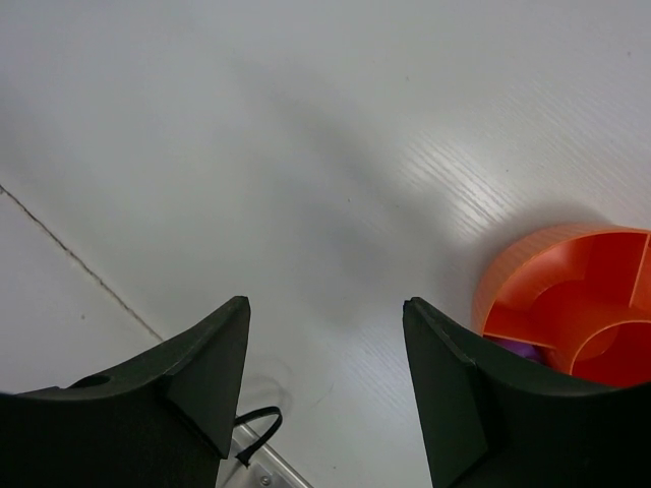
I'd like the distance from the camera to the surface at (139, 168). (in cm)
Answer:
38.8 cm
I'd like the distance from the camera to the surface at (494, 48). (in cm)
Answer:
30.1 cm
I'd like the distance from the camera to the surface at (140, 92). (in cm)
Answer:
37.8 cm
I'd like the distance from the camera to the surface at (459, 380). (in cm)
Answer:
8.7 cm
